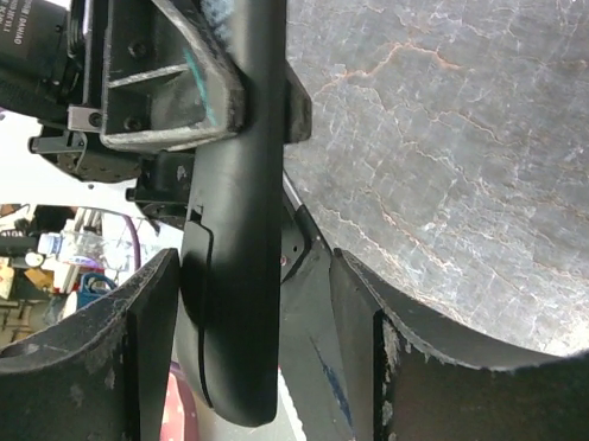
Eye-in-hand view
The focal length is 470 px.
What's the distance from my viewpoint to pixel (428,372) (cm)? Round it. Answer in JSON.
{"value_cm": 7}
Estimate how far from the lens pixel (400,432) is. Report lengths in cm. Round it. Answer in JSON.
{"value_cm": 8}
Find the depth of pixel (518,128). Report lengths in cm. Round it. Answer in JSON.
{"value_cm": 30}
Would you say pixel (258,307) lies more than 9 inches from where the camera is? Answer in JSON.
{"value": false}
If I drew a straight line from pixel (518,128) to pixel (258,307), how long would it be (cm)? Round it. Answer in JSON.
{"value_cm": 24}
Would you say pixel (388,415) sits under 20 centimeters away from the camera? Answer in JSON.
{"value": true}
